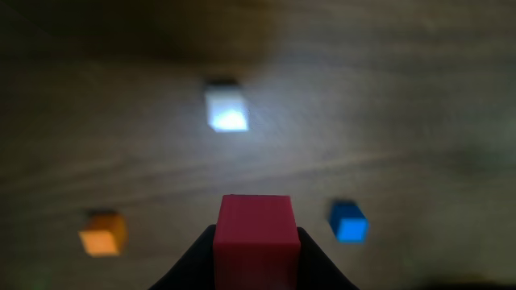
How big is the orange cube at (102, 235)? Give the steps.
True size: about 3.9 cm
Edges: (102, 213), (102, 255)
Size in the image = 255 - 213 = 42 px
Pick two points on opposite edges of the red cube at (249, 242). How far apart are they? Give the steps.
True size: about 2.6 cm
Edges: (214, 242), (299, 242)
Size in the image = 299 - 214 = 85 px
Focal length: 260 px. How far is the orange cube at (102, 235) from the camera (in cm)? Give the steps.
Distance from the camera = focal length * true size / size in the image = 260 * 3.9 / 42 = 24.1 cm
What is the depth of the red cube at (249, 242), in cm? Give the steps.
Distance from the camera = focal length * true size / size in the image = 260 * 2.6 / 85 = 8.0 cm
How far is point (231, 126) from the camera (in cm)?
19.9
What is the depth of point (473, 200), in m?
0.284
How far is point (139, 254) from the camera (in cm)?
27.7
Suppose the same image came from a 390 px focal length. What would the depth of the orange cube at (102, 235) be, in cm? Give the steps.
Distance from the camera = focal length * true size / size in the image = 390 * 3.9 / 42 = 36.2 cm
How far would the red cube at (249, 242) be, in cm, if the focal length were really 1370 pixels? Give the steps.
Distance from the camera = focal length * true size / size in the image = 1370 * 2.6 / 85 = 41.9 cm
